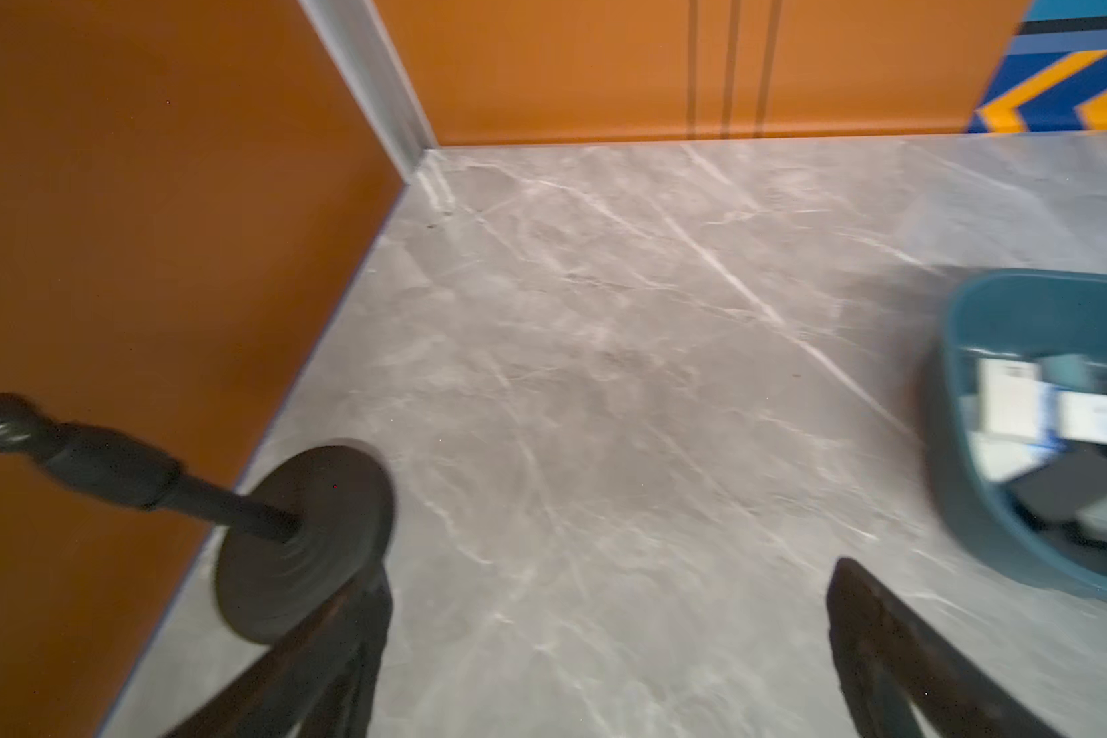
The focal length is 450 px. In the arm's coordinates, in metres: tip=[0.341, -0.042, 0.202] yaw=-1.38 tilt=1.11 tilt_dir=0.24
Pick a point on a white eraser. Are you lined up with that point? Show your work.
White eraser: at (1095, 419)
Going straight down, the gripper lands at: (648, 646)
Gap right in the picture ≈ 0.252 m
Gap up in the picture ≈ 0.092 m
Picture right, in the arm's axes = (cos(yaw), sin(yaw)) = (cos(-1.38), sin(-1.38)) = (0.190, -0.982)
Picture up, in the arm's axes = (-sin(yaw), cos(yaw)) = (0.982, 0.190)
Move = gap right * picture right + gap up * picture up = 0.252 * (0.190, -0.982) + 0.092 * (0.982, 0.190) = (0.138, -0.230) m
Target = tip + move = (0.341, -0.042) + (0.138, -0.230) = (0.479, -0.272) m
Length of the move = sqrt(0.138^2 + (-0.230)^2) = 0.268 m
Lined up (within 0.02 m)? 0.268 >= 0.02, so no
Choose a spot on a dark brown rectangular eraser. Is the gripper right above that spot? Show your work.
Dark brown rectangular eraser: at (1077, 477)
Going straight down, the gripper lands at: (648, 646)
Gap right in the picture ≈ 0.236 m
Gap up in the picture ≈ 0.066 m
Picture right, in the arm's axes = (cos(yaw), sin(yaw)) = (cos(-1.38), sin(-1.38)) = (0.190, -0.982)
Picture up, in the arm's axes = (-sin(yaw), cos(yaw)) = (0.982, 0.190)
Move = gap right * picture right + gap up * picture up = 0.236 * (0.190, -0.982) + 0.066 * (0.982, 0.190) = (0.110, -0.219) m
Target = tip + move = (0.341, -0.042) + (0.110, -0.219) = (0.451, -0.261) m
Length of the move = sqrt(0.110^2 + (-0.219)^2) = 0.245 m
Lined up (within 0.02 m)? 0.245 >= 0.02, so no
